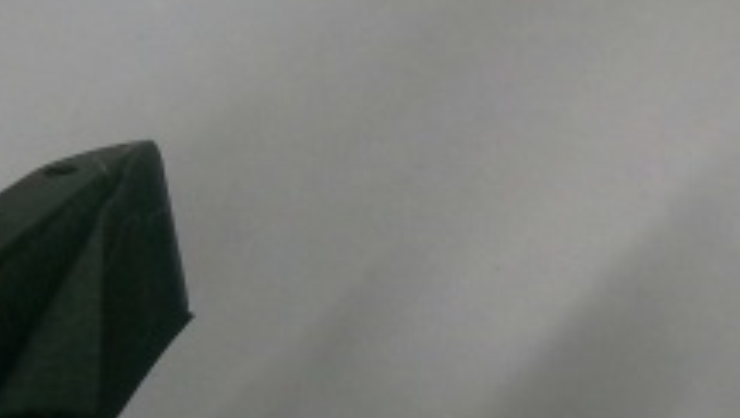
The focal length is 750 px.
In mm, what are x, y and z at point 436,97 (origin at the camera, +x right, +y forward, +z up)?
(13, 139, 21)

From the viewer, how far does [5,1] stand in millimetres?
145

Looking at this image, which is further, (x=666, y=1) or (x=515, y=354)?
(x=666, y=1)

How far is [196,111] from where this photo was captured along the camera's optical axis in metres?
0.138

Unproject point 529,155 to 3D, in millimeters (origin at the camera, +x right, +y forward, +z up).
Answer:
(30, 136, 10)

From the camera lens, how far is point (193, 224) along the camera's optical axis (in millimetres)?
131

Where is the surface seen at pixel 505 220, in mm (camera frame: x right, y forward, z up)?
(24, 132, -2)

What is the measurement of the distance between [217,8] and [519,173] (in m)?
0.063

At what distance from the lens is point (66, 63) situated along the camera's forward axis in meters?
0.141

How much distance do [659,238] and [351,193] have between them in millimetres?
57

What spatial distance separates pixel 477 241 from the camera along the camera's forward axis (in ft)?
0.428

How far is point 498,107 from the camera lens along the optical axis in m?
0.139

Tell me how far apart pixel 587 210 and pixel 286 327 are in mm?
57

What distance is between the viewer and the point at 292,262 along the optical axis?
0.129m

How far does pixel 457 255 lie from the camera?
5.10 inches

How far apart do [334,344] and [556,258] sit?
4.1 centimetres

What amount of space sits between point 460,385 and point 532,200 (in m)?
0.036

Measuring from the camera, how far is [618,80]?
0.463ft
